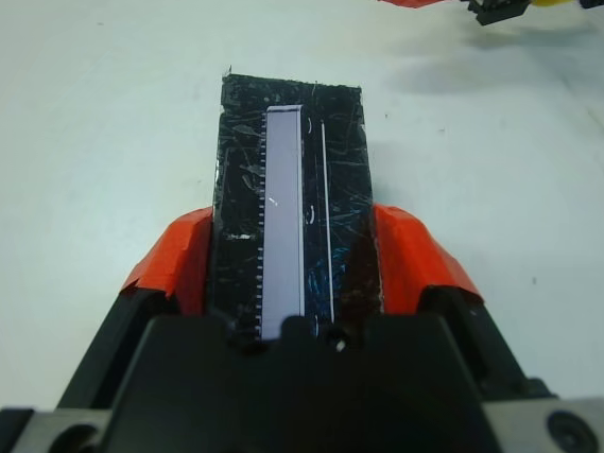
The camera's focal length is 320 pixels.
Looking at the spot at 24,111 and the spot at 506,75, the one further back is the spot at 506,75.
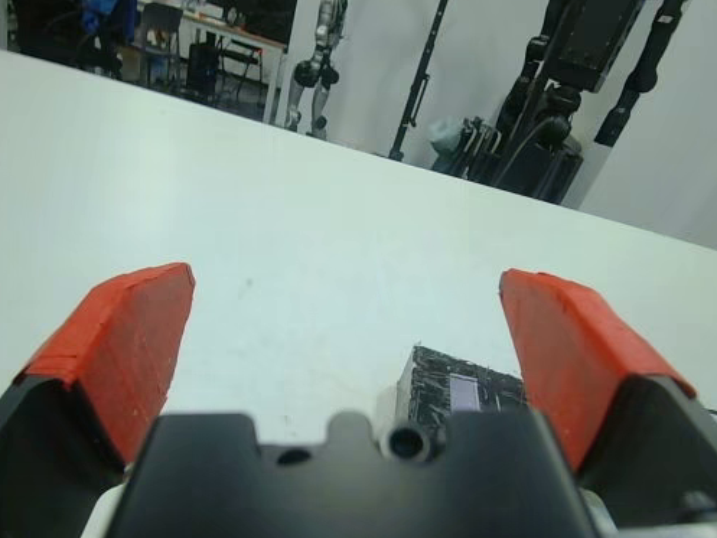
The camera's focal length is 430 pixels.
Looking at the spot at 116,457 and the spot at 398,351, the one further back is the spot at 398,351.
